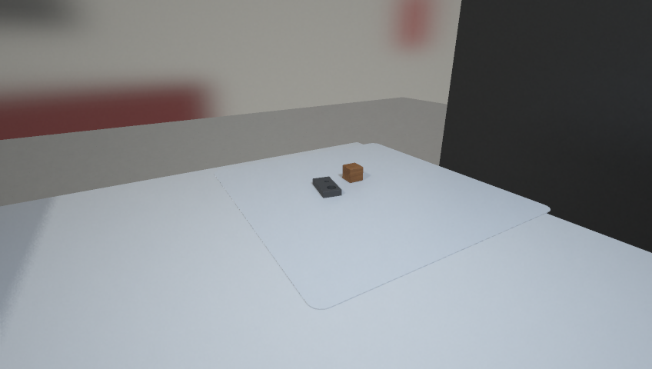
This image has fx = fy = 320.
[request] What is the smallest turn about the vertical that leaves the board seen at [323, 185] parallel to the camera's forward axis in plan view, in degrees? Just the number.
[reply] 18
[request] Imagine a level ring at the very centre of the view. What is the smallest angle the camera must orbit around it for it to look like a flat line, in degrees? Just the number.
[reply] 23
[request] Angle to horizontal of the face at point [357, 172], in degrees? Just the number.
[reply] 89
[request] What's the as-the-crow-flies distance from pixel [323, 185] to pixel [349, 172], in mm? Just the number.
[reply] 59
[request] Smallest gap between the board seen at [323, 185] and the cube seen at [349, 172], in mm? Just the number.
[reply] 29
